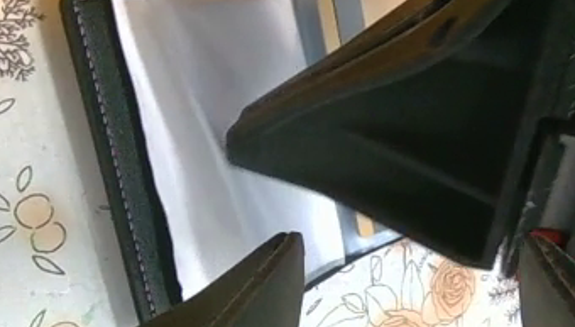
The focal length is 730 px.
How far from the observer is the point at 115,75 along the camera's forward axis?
0.215 metres

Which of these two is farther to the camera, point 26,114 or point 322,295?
point 322,295

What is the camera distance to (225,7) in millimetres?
240

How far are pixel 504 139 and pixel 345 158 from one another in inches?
1.76

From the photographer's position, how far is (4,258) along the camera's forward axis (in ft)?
0.673

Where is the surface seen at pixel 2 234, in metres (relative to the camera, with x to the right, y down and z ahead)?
(-0.072, 0.018, 0.205)

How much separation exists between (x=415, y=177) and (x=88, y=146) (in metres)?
0.093

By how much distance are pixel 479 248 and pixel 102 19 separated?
12.1 cm

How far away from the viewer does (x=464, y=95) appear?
166 millimetres

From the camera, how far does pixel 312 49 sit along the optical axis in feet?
0.832

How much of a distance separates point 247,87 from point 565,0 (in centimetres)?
13.0

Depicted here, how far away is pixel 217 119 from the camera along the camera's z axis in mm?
239

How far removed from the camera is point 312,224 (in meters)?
0.253

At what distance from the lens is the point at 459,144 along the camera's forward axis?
17.4 cm

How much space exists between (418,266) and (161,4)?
0.141m

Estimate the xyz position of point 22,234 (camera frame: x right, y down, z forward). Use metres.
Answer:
(-0.068, 0.019, 0.207)

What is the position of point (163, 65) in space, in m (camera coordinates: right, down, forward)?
(-0.036, -0.030, 0.229)

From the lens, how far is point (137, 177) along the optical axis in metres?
0.218
